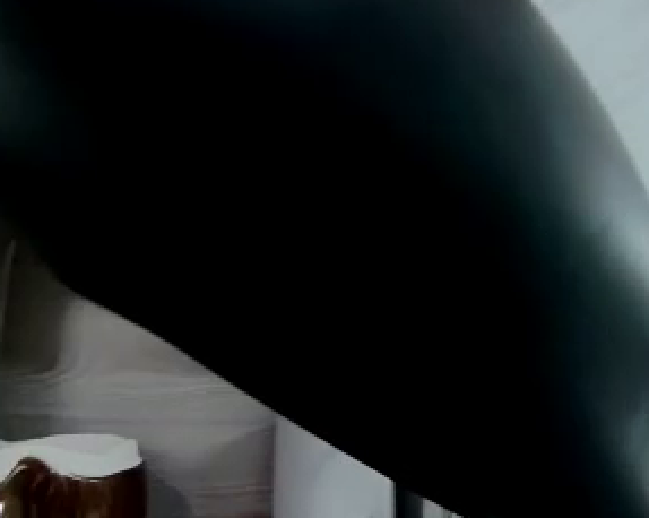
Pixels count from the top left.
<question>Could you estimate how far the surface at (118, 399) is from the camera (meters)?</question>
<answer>0.234 meters.</answer>
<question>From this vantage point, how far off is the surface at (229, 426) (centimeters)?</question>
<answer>25.1 centimeters.</answer>
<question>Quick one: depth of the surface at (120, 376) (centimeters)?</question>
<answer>24.1 centimeters.</answer>
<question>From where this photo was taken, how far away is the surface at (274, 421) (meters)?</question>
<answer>0.263 meters.</answer>
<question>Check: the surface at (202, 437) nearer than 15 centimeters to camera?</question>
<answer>No.</answer>
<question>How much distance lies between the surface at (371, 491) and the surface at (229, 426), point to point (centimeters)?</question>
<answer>13.2 centimeters.</answer>
